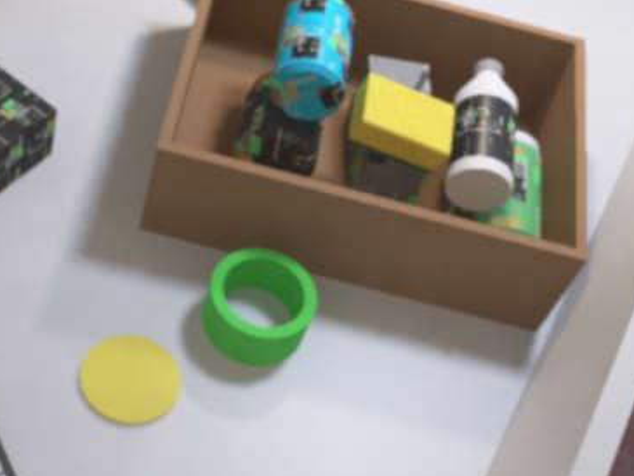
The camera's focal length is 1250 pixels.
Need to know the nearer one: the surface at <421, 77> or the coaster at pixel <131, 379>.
The coaster at pixel <131, 379>

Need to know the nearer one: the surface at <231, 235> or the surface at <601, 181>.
The surface at <231, 235>

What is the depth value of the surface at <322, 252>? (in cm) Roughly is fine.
119 cm

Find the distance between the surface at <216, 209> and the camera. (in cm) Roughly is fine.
116 cm

